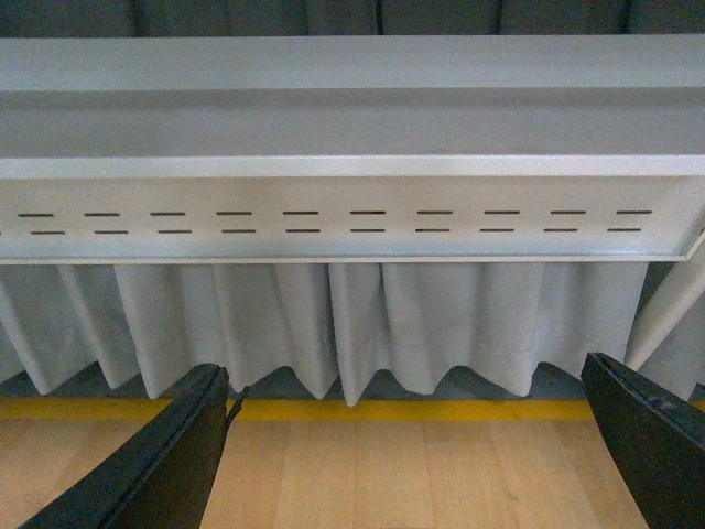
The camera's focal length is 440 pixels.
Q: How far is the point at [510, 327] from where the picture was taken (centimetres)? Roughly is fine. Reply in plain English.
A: In this image, the depth of the point at [510, 327] is roughly 72 centimetres.
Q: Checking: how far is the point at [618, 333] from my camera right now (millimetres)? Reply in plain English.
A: The estimated depth of the point at [618, 333] from the camera is 702 millimetres.
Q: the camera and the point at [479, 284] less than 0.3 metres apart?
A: no
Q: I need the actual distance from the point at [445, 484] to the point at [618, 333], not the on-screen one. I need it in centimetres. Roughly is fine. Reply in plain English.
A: A string stretched from the point at [445, 484] to the point at [618, 333] would measure 37 centimetres.
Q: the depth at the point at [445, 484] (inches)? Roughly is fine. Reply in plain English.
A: In camera coordinates, the point at [445, 484] has a depth of 28 inches.
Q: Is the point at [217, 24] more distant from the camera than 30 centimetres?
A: yes
